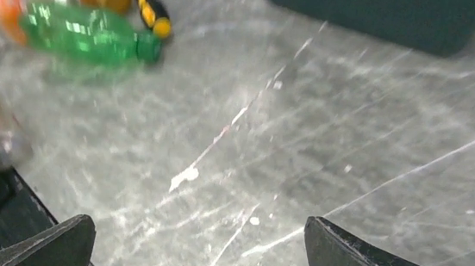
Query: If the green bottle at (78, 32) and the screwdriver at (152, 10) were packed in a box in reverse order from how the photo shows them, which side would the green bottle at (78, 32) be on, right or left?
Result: right
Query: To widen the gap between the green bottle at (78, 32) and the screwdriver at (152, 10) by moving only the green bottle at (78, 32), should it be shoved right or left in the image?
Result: left
